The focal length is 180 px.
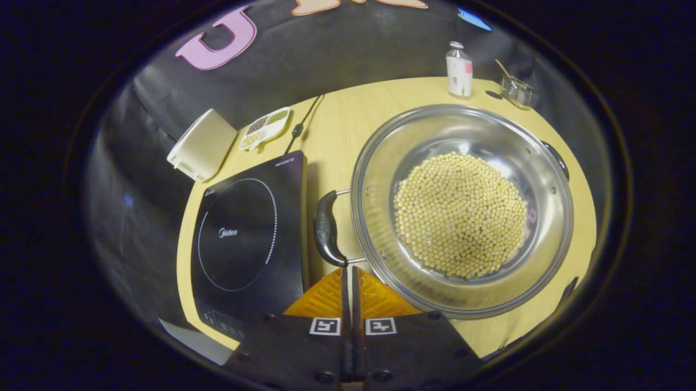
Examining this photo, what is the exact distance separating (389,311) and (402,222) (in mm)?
150

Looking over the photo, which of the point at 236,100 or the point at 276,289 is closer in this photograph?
the point at 276,289

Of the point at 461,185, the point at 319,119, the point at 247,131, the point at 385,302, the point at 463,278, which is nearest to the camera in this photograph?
the point at 385,302

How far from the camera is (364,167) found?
18.5 cm

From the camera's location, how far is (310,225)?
0.252 m

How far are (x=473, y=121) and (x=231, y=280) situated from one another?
17.04 inches

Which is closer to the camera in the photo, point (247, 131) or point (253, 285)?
point (253, 285)

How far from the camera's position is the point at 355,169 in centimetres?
18.5

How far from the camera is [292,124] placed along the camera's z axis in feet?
1.348

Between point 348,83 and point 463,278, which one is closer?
point 463,278

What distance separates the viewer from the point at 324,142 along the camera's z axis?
337 millimetres

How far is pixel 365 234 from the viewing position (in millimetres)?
154

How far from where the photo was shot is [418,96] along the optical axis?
340mm

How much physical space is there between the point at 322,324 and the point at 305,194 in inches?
7.35

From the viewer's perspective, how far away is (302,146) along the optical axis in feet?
1.155

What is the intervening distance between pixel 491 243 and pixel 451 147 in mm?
171

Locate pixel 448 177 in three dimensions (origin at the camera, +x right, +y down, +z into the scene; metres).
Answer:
(0.146, -0.037, 0.224)

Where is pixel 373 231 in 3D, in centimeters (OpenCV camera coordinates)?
(2.4, 3.6, 17.1)

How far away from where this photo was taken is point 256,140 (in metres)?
0.392

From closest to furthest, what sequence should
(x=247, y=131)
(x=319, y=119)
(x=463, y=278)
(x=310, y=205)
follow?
(x=463, y=278), (x=310, y=205), (x=319, y=119), (x=247, y=131)

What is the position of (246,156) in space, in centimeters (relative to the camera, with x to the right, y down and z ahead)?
(-27.5, -13.2, 39.9)

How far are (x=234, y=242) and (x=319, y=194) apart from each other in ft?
0.524
